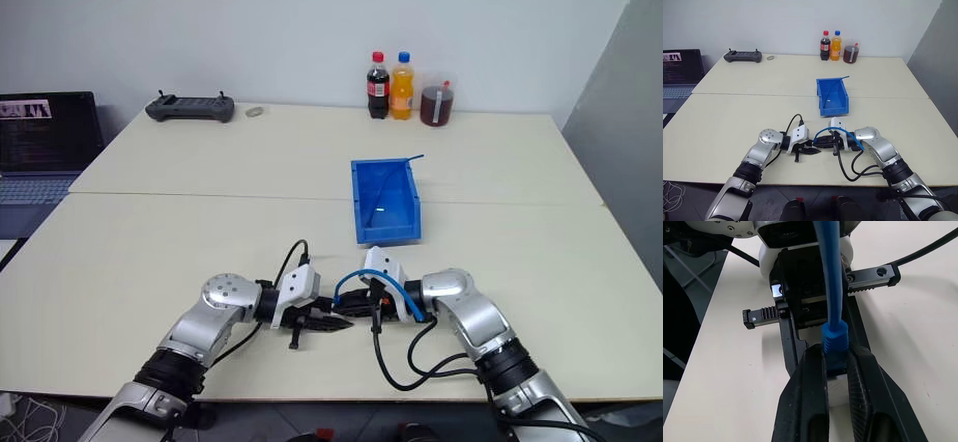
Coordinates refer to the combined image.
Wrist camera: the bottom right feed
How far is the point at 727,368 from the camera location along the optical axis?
0.192 m

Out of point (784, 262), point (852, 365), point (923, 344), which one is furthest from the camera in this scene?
point (923, 344)

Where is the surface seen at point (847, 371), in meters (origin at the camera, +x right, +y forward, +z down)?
(0.016, 0.087, 0.017)

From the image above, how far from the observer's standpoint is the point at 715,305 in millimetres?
251

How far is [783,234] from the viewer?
94 mm

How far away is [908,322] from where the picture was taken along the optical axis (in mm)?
185

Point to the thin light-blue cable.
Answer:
[828,268]

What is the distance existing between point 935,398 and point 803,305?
0.373 ft

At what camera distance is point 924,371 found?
15.9 cm

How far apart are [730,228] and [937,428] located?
0.221 m

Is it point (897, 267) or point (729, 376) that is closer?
point (897, 267)

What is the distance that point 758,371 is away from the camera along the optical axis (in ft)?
0.600

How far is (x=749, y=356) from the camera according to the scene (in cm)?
19.4

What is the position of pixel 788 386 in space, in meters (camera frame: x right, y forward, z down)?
(-0.007, 0.070, 0.019)

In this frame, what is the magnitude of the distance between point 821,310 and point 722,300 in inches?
6.36

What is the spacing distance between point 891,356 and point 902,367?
0.012 metres

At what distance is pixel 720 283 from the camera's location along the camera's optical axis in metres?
0.277
